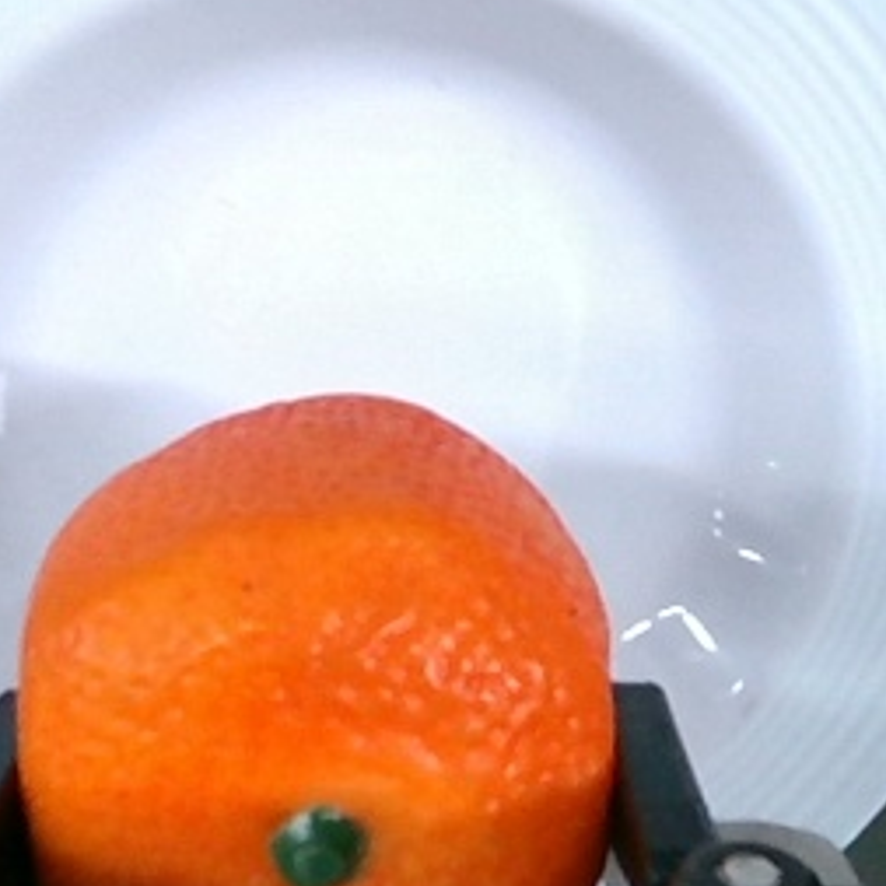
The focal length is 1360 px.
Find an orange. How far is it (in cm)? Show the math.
Pixel: (320, 646)
Edges: (19, 730), (611, 730)
Size in the image = 611 - 19 = 592 px
Actual size ~ 5.8 cm
Depth = focal length * actual size / size in the image = 1360 * 5.8 / 592 = 13.3 cm
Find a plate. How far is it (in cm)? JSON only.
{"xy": [274, 61], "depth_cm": 21.6}
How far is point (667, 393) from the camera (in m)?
0.237
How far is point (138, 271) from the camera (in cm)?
22.2
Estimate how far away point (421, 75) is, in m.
0.220
